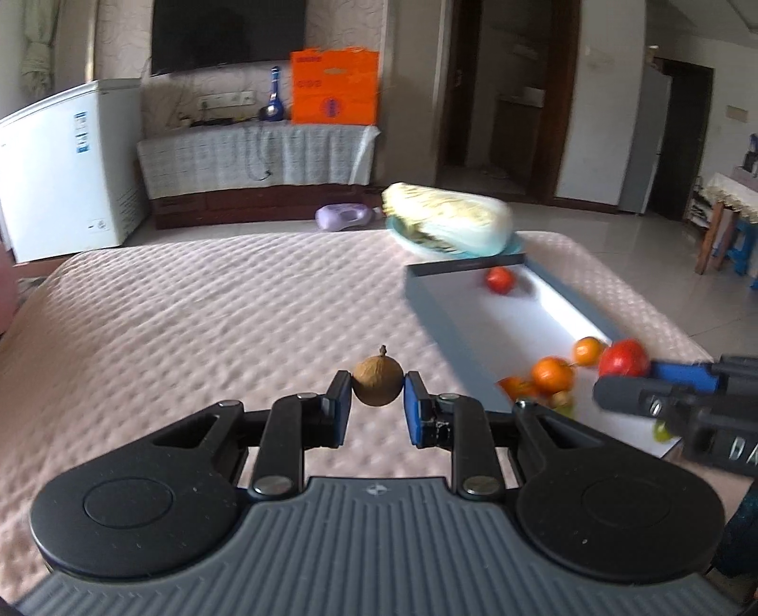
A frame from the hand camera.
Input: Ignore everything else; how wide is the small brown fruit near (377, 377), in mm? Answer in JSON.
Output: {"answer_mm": 23}
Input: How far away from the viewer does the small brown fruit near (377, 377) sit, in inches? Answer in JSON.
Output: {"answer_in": 5.8}
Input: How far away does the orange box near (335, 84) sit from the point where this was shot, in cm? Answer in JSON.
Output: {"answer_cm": 144.5}
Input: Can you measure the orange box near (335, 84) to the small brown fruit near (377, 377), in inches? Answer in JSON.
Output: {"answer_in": 65.8}
